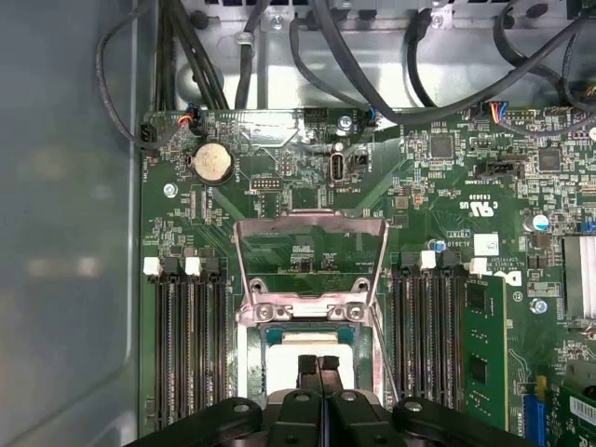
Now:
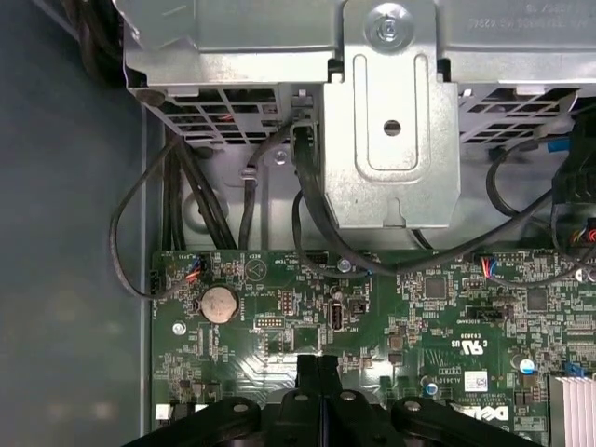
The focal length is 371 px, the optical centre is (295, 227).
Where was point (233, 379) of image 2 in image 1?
[227, 244]
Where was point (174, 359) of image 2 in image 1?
[165, 224]
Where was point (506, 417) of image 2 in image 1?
[518, 283]
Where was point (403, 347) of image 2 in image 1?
[409, 208]
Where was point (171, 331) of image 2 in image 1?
[162, 193]
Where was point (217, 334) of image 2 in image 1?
[211, 197]
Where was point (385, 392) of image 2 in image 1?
[389, 256]
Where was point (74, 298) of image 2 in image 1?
[54, 88]
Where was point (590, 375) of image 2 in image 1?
out of view
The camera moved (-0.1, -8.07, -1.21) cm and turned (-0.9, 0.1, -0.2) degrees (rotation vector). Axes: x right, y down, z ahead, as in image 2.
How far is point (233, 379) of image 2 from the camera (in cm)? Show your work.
In image 1: (227, 244)
Lens distortion: small
With the camera's turn undone = (227, 244) rotated by (0.9, -0.1, 0.2) degrees = (226, 238)
Parallax in y = 238 − 379 = -141 px
Pixels from centre = 238 − 227 = 11 px
Depth = (focal length × move down − pixels from centre × move ahead) / parallax = (371 × (-8.07) − 11 × (-1.21)) / (-141) = (-2993.97 − (-13.31)) / (-141) = -2980.66 / (-141) = 21.1 cm
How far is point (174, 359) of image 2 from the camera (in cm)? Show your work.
In image 1: (165, 224)
Lens distortion: small
With the camera's turn undone = (165, 224) rotated by (0.9, -0.1, 0.2) degrees = (164, 218)
Parallax in y = 218 − 359 = -141 px
Pixels from centre = 218 − 227 = -9 px
Depth = (focal length × move down − pixels from centre × move ahead) / parallax = (371 × (-8.07) − (-9) × (-1.21)) / (-141) = (-2993.97 − 10.89) / (-141) = -3004.86 / (-141) = 21.3 cm
